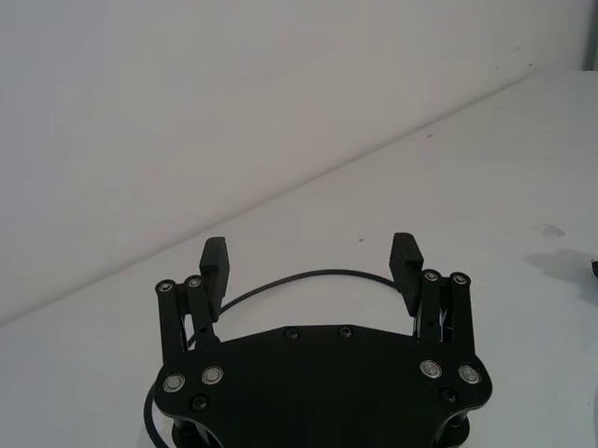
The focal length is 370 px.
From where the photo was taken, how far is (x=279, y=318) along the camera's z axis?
32.9cm

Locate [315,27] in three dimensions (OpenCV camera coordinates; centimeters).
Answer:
(1.8, -23.8, 45.6)

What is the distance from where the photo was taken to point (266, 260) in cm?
40.5

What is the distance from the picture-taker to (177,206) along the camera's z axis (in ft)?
1.436

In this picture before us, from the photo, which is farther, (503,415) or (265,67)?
(265,67)

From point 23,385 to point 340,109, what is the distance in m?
0.472

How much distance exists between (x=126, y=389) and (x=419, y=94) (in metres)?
0.603

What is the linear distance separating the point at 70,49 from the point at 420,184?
0.425 metres

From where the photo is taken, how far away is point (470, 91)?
759 millimetres

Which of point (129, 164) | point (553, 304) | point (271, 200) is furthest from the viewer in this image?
point (271, 200)

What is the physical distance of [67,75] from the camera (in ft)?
1.059

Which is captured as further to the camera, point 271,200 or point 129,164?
point 271,200

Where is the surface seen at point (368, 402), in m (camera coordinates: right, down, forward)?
(0.017, 0.045, 0.089)

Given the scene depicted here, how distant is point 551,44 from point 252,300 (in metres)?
1.017

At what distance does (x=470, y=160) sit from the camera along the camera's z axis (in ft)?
1.849

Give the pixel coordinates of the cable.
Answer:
(283,280)

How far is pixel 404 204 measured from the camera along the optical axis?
46.6cm

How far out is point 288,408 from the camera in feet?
0.289
